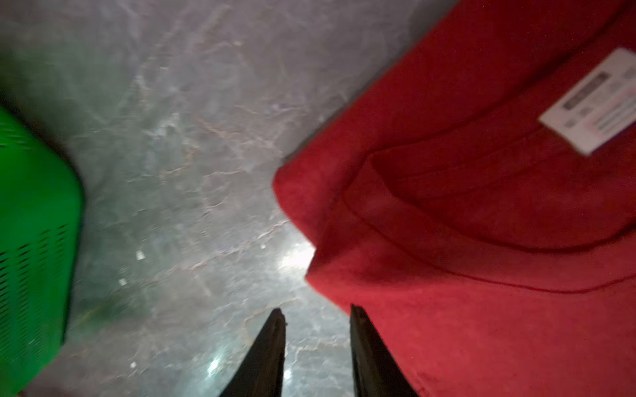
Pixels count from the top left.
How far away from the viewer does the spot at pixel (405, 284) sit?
0.119 m
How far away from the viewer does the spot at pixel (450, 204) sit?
0.104 m
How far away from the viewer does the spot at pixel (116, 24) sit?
0.149 m
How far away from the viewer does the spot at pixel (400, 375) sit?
0.061 m
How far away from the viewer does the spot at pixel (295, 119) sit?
0.127 m
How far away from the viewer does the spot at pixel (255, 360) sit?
0.066 m
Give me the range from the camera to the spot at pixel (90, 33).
0.158 m
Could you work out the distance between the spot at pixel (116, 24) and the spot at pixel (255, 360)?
0.209 m
